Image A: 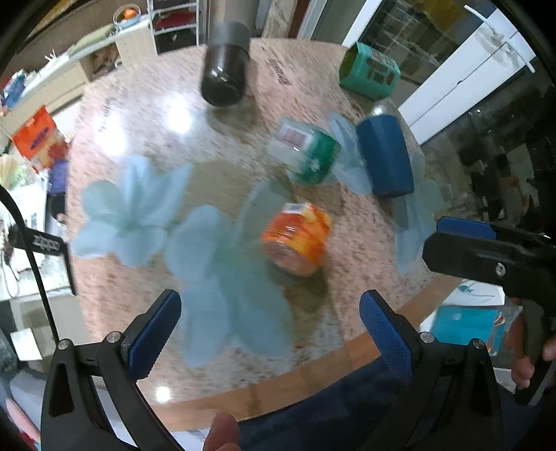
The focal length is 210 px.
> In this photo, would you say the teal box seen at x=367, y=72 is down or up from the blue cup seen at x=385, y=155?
up
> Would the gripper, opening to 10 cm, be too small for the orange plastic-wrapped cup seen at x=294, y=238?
no
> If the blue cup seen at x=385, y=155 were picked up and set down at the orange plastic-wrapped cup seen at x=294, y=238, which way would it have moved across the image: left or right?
left
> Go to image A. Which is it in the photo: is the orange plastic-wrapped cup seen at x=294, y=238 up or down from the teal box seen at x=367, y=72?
down
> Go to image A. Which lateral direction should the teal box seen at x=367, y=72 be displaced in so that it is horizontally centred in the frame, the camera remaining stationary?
left
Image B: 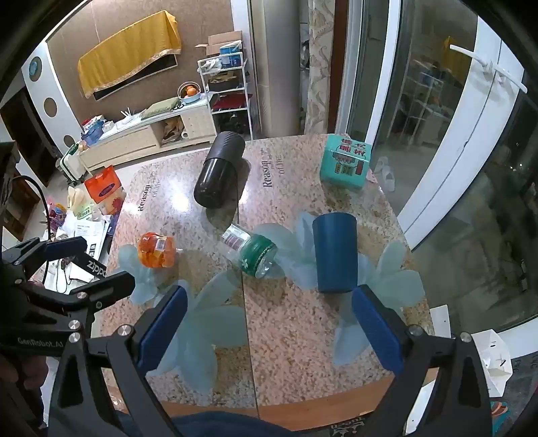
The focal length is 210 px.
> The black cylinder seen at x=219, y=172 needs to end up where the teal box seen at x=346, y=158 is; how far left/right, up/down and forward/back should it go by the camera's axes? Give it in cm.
right 24.0 / up 2.0 / back 3.5
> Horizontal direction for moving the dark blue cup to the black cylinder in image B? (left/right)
left
